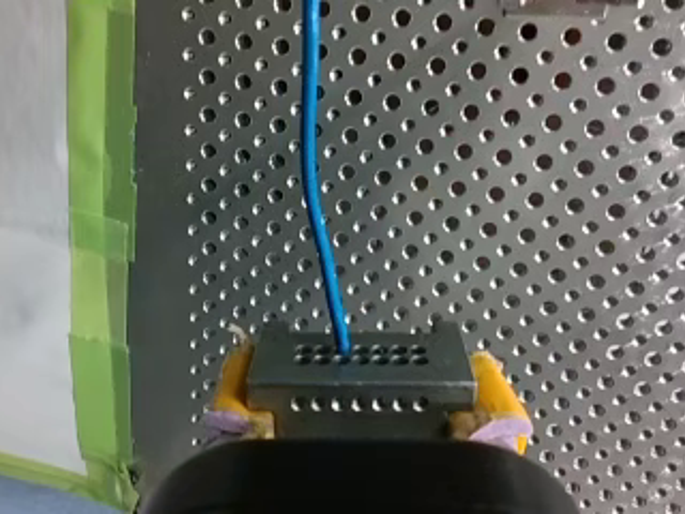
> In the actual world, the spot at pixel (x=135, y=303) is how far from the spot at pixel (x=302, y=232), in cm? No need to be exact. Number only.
13
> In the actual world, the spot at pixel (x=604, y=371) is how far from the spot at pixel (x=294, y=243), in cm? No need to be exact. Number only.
19
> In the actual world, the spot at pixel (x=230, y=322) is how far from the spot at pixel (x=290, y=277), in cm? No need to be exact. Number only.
5
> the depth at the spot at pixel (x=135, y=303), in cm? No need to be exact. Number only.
41
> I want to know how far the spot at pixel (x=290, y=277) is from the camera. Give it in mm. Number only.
385
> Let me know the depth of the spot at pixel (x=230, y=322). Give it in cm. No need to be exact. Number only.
40
